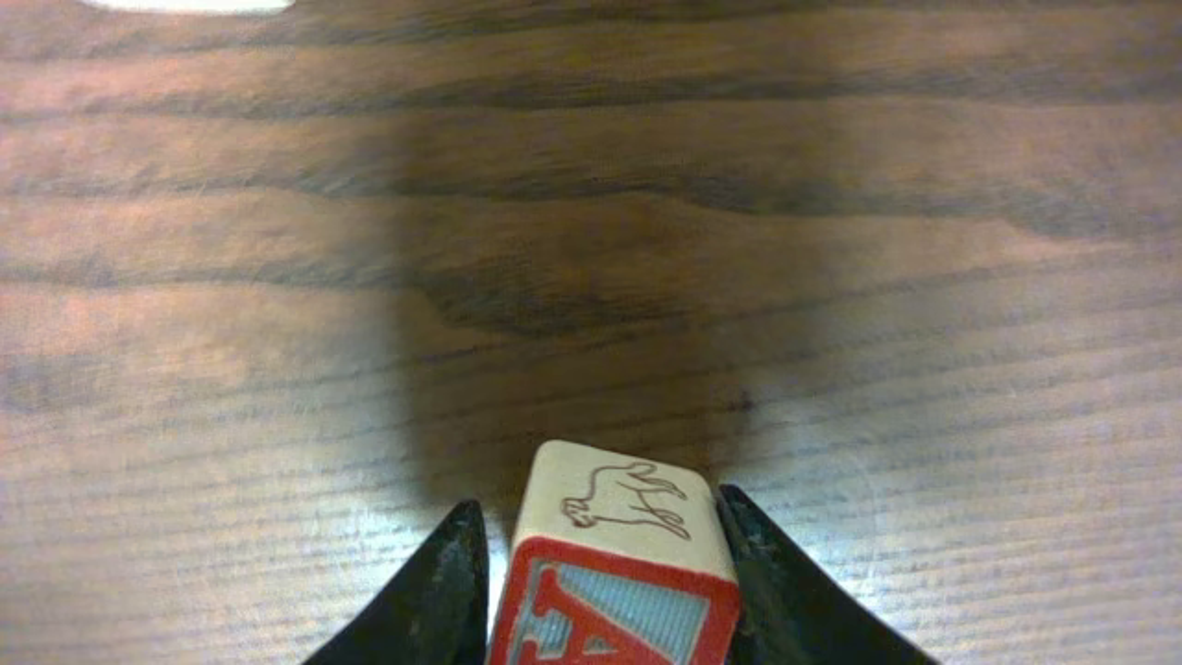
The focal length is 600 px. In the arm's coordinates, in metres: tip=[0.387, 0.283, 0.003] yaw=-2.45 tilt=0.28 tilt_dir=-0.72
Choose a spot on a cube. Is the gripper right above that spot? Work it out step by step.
Cube: pixel (615, 592)
Where the gripper would land: (583, 549)
Error right in the picture ~ 0.005 m
Error up in the picture ~ 0.005 m, after correcting for the viewing angle (in raw pixels, the point is below the landing spot)
Picture right, in the arm's axes = (cos(yaw), sin(yaw)) = (cos(-2.45), sin(-2.45)) = (-0.770, -0.638)
Picture up, in the arm's axes = (-sin(yaw), cos(yaw)) = (0.638, -0.770)
Move = error right * picture right + error up * picture up = 0.005 * (-0.770, -0.638) + 0.005 * (0.638, -0.770) = (-0.001, -0.007) m
Goal = tip + move = (0.387, 0.283) + (-0.001, -0.007) = (0.386, 0.276) m
Length of the move = sqrt((-0.001)**2 + (-0.007)**2) = 0.007 m
Lined up (within 0.02 m)? 0.007 < 0.02, so yes
